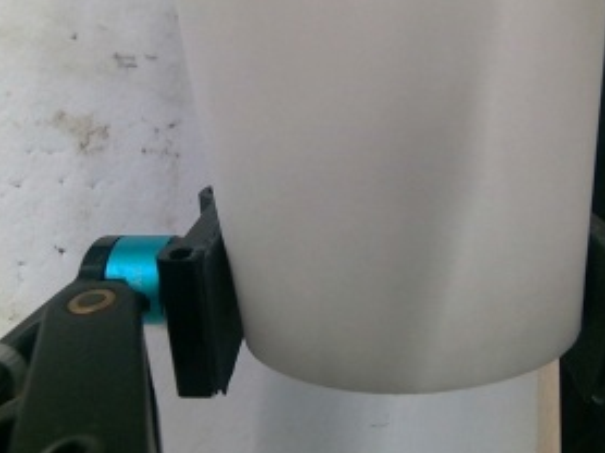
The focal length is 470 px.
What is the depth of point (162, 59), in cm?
18.0
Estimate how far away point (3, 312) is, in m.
0.164
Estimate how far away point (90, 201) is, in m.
0.171
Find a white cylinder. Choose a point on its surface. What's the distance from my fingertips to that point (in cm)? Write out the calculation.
Where the fingertips would meet: at (386, 238), depth: about 11.4 cm
White cylinder: at (394, 62), depth: about 5.6 cm
Forward = object depth - fingertip depth = 5.6 - 11.4 = -5.8 cm
Right of the fingertips: about -0.4 cm
Down from the fingertips: about -2.4 cm
Straight-line distance = sqrt(forward^2 + right^2 + down^2) = sqrt((-5.8)^2 + (-0.4)^2 + (-2.4)^2) = 6.3 cm
